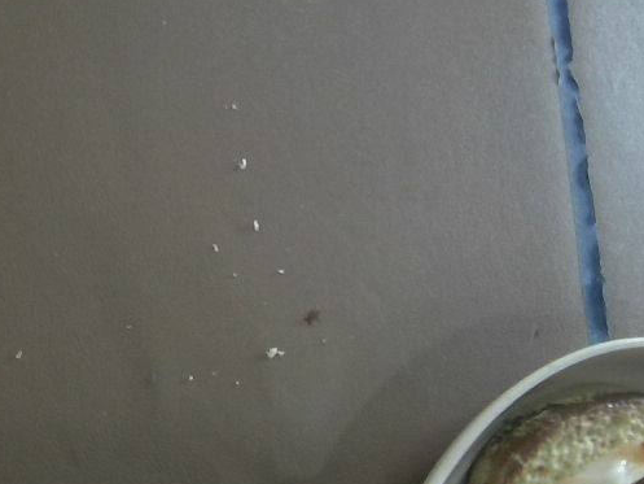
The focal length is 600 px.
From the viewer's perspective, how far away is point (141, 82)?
0.18 meters

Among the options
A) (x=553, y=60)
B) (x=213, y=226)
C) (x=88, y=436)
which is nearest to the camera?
(x=88, y=436)

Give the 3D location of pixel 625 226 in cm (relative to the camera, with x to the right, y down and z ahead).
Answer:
(11.6, -0.6, 23.6)

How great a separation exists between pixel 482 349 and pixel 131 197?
0.12m

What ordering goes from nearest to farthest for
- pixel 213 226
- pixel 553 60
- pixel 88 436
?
pixel 88 436 → pixel 213 226 → pixel 553 60

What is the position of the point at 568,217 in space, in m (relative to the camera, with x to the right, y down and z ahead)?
(0.090, -0.009, 0.226)

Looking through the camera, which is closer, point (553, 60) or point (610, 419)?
point (610, 419)

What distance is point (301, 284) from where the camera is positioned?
7.25 inches

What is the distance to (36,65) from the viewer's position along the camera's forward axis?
16.6 centimetres

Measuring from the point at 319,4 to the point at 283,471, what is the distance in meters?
0.15

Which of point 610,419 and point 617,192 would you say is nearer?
point 610,419

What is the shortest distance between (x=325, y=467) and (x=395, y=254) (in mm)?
70

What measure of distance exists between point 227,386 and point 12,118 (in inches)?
3.73

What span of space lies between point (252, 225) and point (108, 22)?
72 mm

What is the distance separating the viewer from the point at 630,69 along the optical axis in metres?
0.25

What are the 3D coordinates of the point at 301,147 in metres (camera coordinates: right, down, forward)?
(-0.007, -0.030, 0.192)

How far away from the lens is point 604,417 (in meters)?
0.18

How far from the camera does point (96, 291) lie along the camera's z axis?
0.533ft

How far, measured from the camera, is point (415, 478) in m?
0.19

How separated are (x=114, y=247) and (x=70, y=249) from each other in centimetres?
1.2

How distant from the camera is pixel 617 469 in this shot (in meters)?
0.17

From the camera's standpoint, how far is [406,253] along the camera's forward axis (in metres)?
0.20

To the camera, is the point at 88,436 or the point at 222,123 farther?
the point at 222,123
